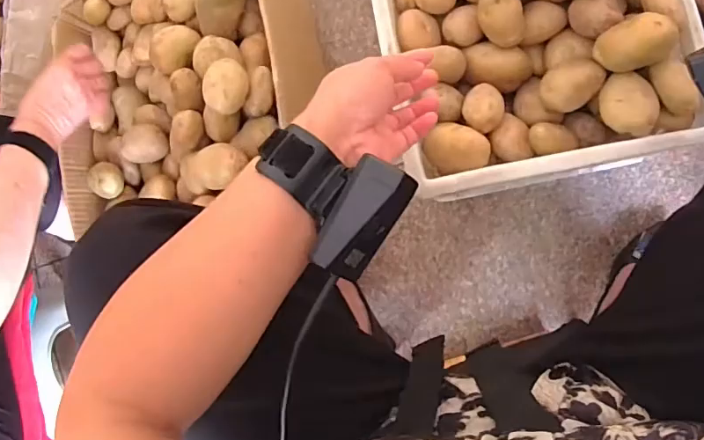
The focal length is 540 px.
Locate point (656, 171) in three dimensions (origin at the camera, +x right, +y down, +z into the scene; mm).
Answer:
(436, -71, 692)

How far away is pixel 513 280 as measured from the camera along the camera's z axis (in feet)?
2.414

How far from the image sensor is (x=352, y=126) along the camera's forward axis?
331 millimetres

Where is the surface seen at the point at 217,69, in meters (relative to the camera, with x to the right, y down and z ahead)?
(-0.154, -0.161, 0.570)

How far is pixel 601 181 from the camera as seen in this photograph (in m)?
0.707

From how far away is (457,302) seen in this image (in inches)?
29.40

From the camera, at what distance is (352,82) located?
339 mm

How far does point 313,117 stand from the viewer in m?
0.326

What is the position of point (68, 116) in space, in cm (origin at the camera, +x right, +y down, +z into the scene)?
(-33.1, -11.2, 55.4)

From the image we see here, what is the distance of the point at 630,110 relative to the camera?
0.444 meters

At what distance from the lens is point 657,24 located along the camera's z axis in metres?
0.397

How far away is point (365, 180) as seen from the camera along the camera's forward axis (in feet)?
0.980
